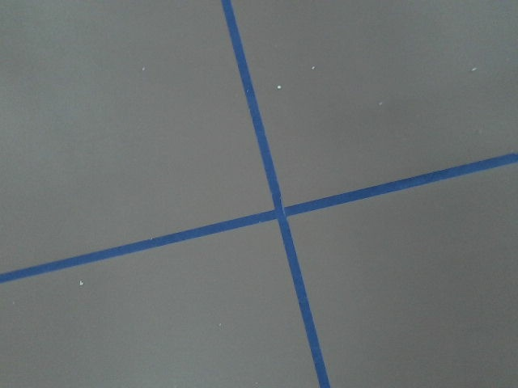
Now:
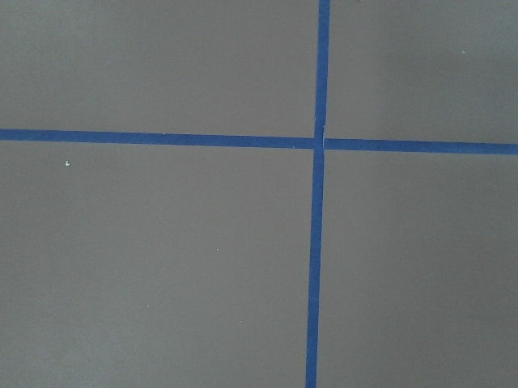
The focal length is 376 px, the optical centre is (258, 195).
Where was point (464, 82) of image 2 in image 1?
[391, 127]
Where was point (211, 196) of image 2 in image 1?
[203, 281]
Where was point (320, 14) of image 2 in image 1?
[252, 106]
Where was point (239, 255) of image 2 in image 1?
[239, 325]
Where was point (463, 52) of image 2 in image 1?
[382, 101]
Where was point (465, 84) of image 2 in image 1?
[392, 128]
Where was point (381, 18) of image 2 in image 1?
[303, 95]
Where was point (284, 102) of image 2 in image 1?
[242, 186]
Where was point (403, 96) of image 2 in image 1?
[340, 154]
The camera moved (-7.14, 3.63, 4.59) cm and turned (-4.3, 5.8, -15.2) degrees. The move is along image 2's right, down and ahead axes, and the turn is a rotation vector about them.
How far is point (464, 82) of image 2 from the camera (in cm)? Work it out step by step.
Same point in image 1: (391, 127)
Lens distortion: small
Without the rotation = (391, 127) rotated by (4.3, -5.8, 15.2) degrees = (368, 132)
Parallax in x = 368 - 464 = -96 px
Pixels from centre = 368 - 258 = 110 px
Depth = (focal length × move right - pixels from centre × move ahead) / parallax = (376 × (-7.14) - 110 × 4.59) / (-96) = (-2684.64 - 504.9) / (-96) = -3189.54 / (-96) = 33.2 cm
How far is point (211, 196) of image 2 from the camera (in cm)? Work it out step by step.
Same point in image 1: (203, 281)
Lens distortion: small
Without the rotation = (203, 281) rotated by (4.3, -5.8, 15.2) degrees = (147, 231)
Parallax in x = 147 - 211 = -64 px
Pixels from centre = 147 - 258 = -111 px
Depth = (focal length × move right - pixels from centre × move ahead) / parallax = (376 × (-7.14) - (-111) × 4.59) / (-64) = (-2684.64 - (-509.49)) / (-64) = -2175.15 / (-64) = 34.0 cm
